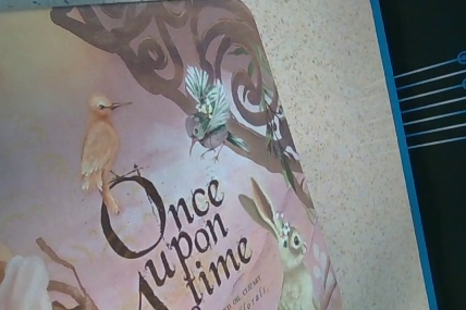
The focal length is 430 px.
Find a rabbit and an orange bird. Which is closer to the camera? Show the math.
Rabbit: at (297, 284), depth ≈ 20.4 cm
Orange bird: at (101, 145), depth ≈ 13.4 cm
Depths: 13.4 < 20.4
Answer: orange bird
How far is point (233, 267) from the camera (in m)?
0.173
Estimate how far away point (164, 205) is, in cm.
15.0
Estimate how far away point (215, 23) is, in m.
0.184
